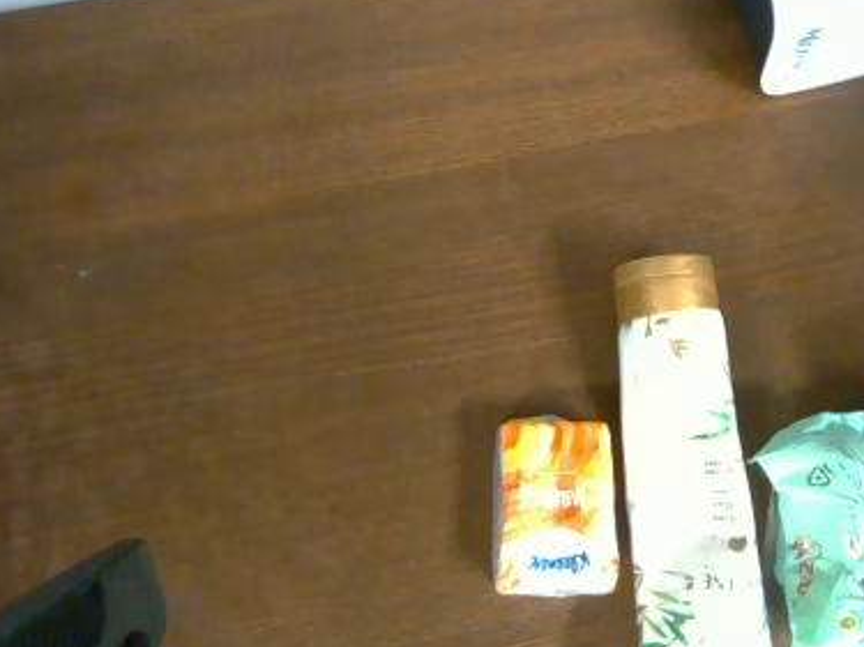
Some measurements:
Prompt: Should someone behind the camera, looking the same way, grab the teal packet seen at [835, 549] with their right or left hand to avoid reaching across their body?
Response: Right

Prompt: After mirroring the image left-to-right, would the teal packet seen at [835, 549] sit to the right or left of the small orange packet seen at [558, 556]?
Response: Left

